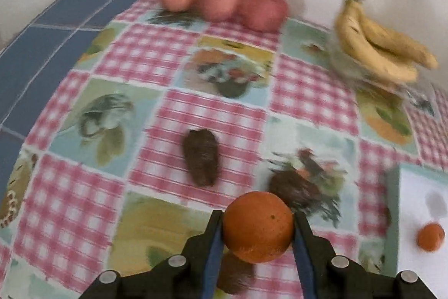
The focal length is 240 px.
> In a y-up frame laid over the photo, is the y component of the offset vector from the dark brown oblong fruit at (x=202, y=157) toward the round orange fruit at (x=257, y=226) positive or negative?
negative
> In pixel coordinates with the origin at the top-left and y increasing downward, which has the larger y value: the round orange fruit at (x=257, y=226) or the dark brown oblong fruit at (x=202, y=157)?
the round orange fruit
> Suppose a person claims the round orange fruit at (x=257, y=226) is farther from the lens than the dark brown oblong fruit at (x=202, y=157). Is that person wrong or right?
wrong
